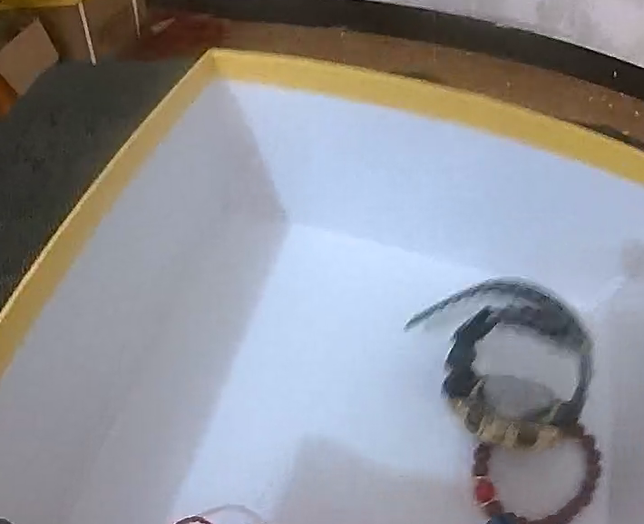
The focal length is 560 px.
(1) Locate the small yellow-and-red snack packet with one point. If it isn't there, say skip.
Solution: skip
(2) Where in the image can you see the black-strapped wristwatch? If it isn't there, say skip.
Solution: [513, 369]
